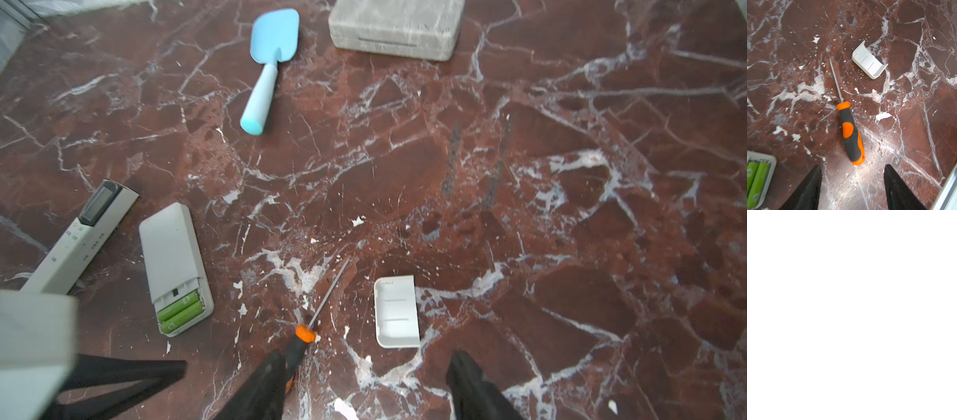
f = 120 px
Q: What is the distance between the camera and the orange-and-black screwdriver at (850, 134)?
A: approximately 6.1 in
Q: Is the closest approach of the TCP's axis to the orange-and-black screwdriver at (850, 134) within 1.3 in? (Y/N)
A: Y
